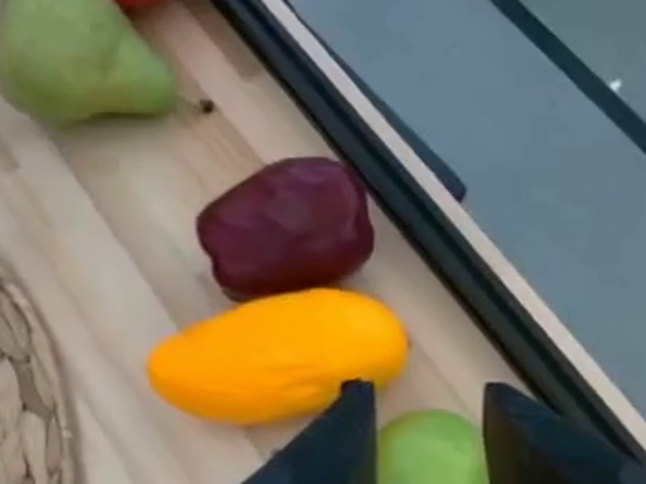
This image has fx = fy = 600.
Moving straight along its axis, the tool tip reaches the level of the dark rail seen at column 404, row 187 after 0.239 meters.
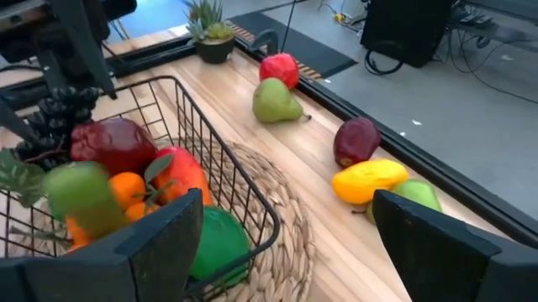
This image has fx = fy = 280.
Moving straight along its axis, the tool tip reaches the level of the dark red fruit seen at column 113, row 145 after 0.183 meters.
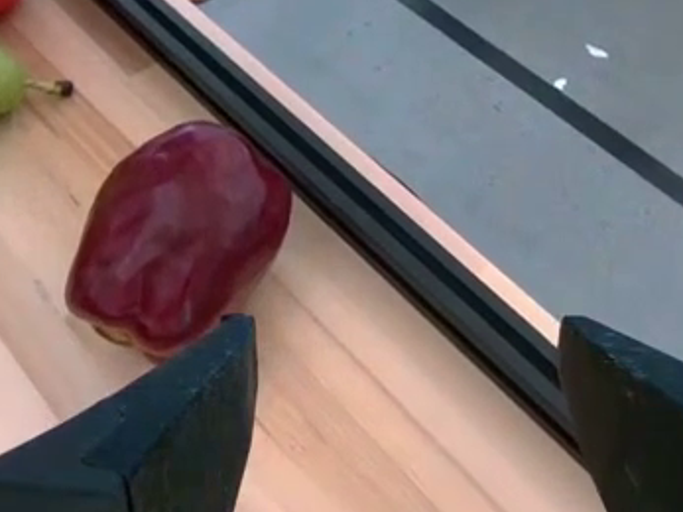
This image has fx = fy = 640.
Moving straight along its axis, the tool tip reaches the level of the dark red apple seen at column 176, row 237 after 0.099 meters.
